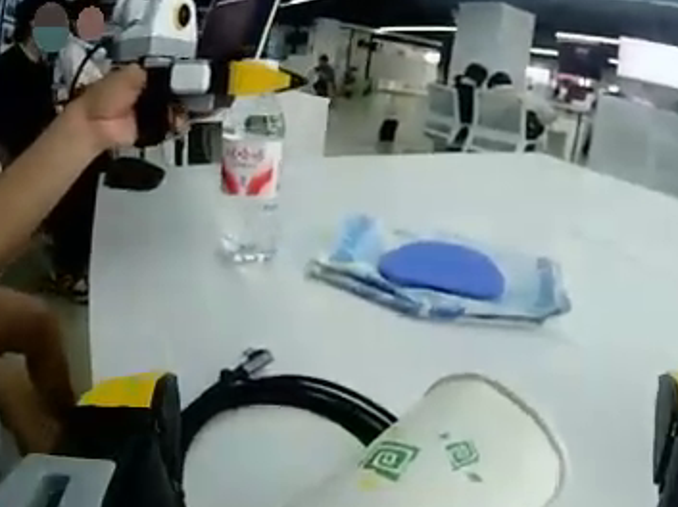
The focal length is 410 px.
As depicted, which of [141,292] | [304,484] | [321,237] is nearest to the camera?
[304,484]

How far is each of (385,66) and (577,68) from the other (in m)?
2.488

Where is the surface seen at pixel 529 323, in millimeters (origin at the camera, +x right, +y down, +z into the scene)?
(155, 62, 308)

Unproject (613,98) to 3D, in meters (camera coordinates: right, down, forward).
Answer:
(1.017, -0.562, 1.185)

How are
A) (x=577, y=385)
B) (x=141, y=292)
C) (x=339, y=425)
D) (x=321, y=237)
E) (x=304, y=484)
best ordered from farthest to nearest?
(x=321, y=237) → (x=141, y=292) → (x=577, y=385) → (x=339, y=425) → (x=304, y=484)

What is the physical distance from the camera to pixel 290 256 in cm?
39.1

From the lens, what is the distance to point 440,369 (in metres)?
0.256

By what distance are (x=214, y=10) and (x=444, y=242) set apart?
81.7 cm

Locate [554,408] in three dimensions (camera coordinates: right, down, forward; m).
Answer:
(0.129, 0.102, 0.217)

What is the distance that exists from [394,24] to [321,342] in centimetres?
548.1

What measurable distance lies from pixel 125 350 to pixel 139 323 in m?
0.031

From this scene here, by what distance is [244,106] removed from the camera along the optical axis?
1.017 ft

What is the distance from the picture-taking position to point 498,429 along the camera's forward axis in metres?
0.118

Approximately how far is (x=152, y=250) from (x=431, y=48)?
17.247 feet

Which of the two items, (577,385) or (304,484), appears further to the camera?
(577,385)

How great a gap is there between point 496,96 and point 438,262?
109.61 inches

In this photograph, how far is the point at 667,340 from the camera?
0.892 feet

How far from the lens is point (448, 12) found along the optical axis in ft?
15.113

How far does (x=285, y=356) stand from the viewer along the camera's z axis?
0.258 meters

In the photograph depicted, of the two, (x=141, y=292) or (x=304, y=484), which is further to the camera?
(x=141, y=292)

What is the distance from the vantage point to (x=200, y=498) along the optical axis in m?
0.154

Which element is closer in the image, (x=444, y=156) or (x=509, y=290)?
(x=509, y=290)

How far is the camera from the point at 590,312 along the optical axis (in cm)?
32.4
